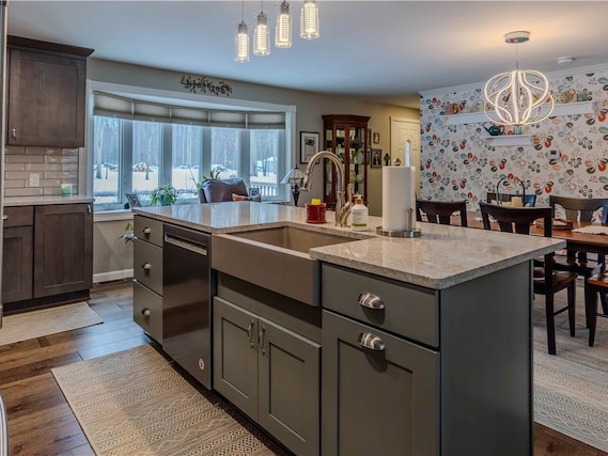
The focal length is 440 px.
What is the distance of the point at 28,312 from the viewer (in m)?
3.64

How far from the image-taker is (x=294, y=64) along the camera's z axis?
460cm

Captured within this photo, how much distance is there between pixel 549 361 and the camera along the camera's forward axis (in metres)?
2.71

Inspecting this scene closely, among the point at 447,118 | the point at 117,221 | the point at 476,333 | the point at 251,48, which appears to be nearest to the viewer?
the point at 476,333

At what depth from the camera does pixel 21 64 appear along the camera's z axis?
373cm

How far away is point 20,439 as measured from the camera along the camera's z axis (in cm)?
192

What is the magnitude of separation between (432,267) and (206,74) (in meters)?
4.56

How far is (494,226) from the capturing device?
11.6ft

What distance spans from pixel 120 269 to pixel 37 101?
1.87 metres

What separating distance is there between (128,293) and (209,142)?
2.43 m

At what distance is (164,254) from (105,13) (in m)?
1.93

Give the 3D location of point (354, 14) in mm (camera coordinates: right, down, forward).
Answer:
(361, -1538, 3146)

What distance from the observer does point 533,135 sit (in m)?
5.16

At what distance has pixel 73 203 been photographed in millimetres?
3842

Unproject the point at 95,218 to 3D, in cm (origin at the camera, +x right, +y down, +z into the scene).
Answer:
(-217, -10, 456)

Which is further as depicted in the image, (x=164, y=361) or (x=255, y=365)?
(x=164, y=361)

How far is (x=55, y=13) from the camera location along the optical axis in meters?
3.19

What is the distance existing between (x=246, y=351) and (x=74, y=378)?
1.25 m

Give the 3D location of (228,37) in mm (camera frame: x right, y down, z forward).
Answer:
(-648, -1624, 3733)

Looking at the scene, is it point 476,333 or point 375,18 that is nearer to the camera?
point 476,333

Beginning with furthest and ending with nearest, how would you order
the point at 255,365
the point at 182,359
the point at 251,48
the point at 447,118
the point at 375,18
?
the point at 447,118 → the point at 251,48 → the point at 375,18 → the point at 182,359 → the point at 255,365

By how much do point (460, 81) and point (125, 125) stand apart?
4.09 meters
